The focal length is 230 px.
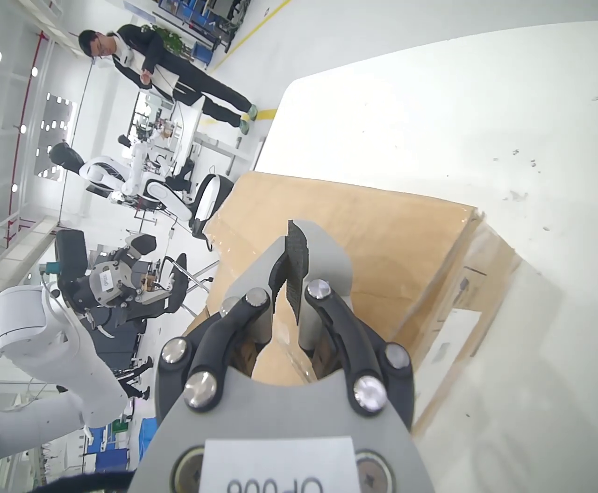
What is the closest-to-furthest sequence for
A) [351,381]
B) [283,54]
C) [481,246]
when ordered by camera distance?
1. [351,381]
2. [481,246]
3. [283,54]

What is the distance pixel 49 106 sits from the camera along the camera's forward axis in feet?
14.728

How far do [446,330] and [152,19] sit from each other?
7505 millimetres

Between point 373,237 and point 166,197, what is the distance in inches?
89.47

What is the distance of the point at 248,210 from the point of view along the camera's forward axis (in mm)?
278

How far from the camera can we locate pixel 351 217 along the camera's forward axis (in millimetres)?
155

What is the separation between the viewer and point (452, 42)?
26.9cm

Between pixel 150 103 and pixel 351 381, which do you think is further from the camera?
pixel 150 103

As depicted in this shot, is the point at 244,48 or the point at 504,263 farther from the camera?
the point at 244,48

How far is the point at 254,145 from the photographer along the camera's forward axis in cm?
231.3

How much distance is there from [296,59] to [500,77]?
2229 mm

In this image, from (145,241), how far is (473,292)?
49.5 cm

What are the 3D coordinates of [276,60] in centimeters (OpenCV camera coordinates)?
(-13.9, -190.8, 230.4)

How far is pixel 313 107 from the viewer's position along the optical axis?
51.4 centimetres

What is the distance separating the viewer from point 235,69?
11.722 ft

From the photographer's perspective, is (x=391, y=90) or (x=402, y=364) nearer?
(x=402, y=364)

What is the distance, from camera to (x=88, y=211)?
5169 mm

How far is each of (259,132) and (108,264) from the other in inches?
86.25

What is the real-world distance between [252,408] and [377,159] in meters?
0.363

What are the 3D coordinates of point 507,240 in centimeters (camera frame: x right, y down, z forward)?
(21.0, 0.1, 20.1)

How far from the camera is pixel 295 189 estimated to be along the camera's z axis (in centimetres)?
21.9

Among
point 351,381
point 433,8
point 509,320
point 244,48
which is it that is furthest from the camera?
point 244,48

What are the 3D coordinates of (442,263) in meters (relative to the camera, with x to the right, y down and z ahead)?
(0.073, 0.012, 0.104)
